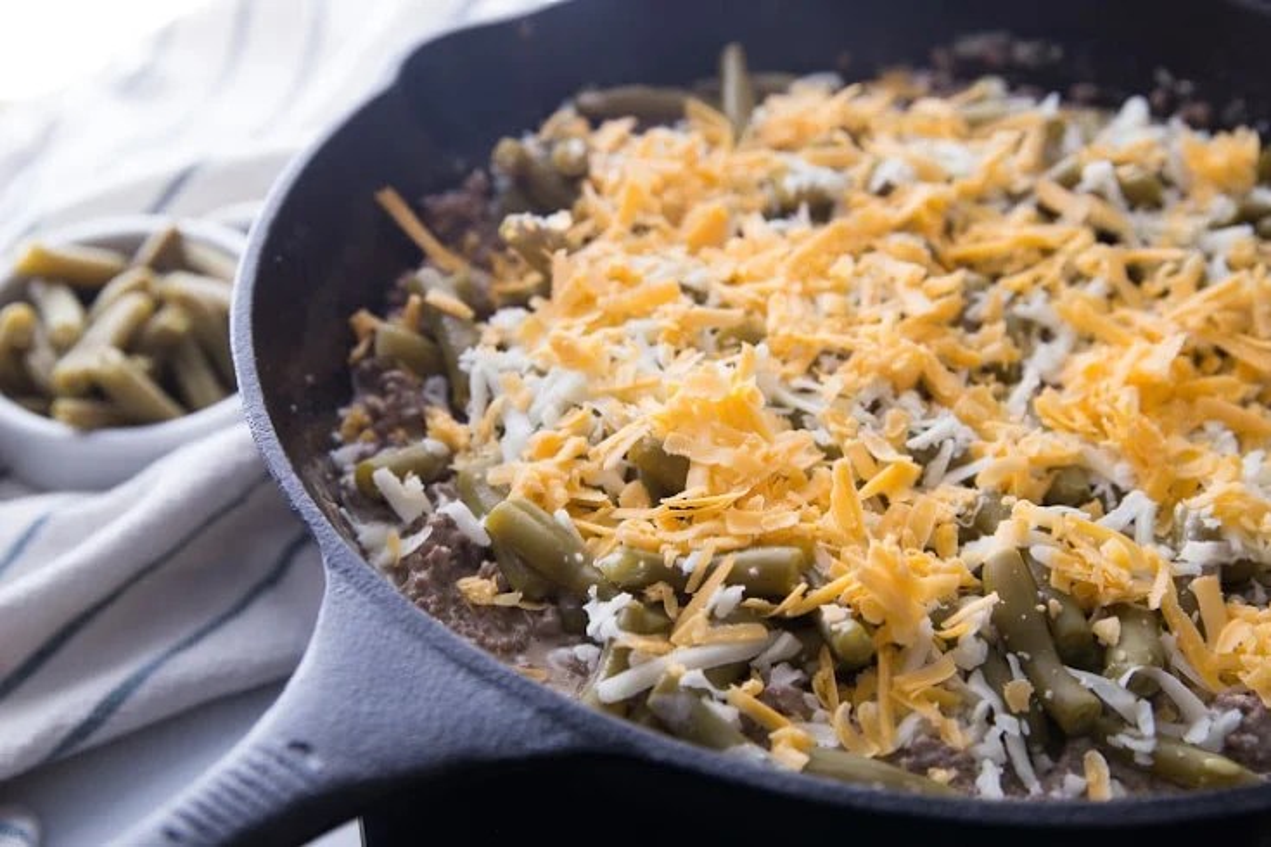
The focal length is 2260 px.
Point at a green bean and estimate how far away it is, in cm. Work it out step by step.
Position in the image: (1036, 643)
Edges: (993, 555), (1081, 733)
Apparent size = sqrt((1081 - 993)^2 + (733 - 555)^2) = 199 px
True size ≈ 3.7 cm
Distance from the camera = focal length * true size / apparent size = 2260 * 3.7 / 199 = 42.0 cm
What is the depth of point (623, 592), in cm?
42.5
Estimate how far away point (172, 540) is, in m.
0.501
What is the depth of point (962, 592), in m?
0.427
